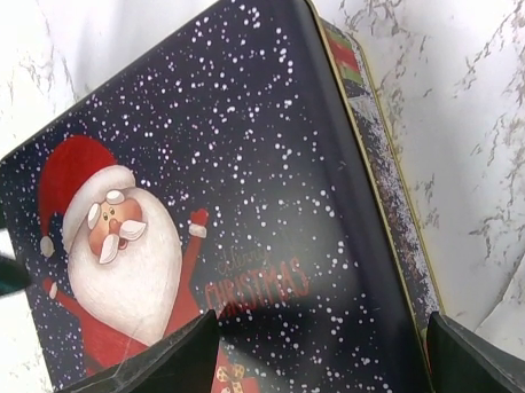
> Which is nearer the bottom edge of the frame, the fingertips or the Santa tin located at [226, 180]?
The fingertips.
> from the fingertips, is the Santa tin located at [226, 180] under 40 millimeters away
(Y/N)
N.
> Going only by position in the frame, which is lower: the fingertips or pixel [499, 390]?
Pixel [499, 390].
